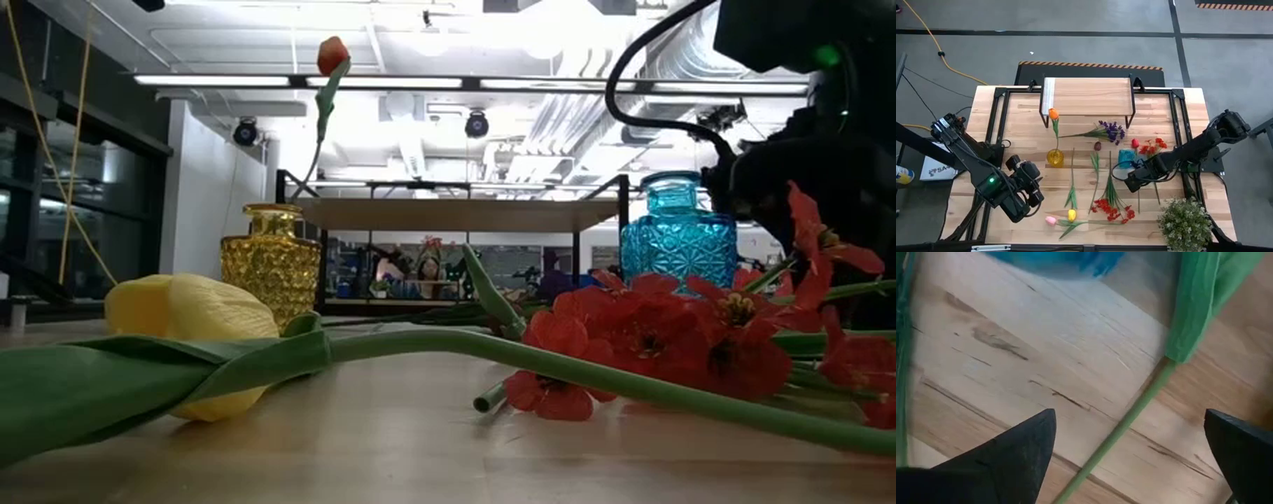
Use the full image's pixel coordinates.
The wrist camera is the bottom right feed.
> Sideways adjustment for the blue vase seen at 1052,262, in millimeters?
37 mm left
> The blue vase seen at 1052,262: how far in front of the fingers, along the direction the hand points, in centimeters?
Approximately 1.6 cm
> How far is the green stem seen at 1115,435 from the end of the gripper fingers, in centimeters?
Approximately 1.7 cm
